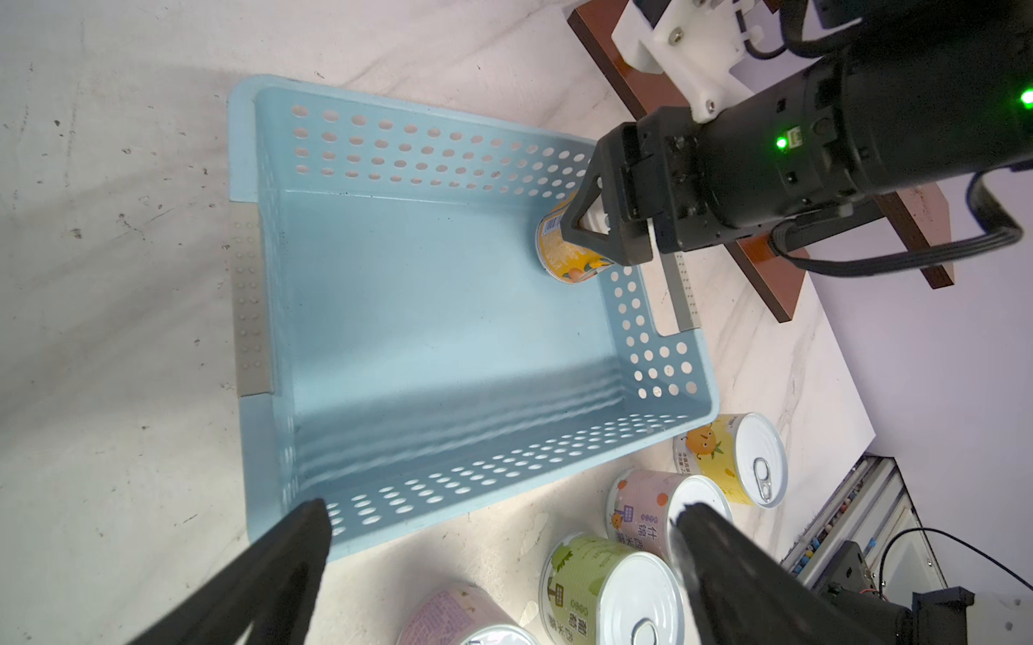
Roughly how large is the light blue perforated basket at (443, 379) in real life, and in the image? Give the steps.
Physical size ≈ 21.1 cm
Opposite edges: (458, 112), (485, 505)
Size in the image = √((485 - 458)² + (505 - 112)²) = 394 px
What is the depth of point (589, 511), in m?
0.298
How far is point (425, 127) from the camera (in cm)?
22.5
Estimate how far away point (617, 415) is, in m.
0.321
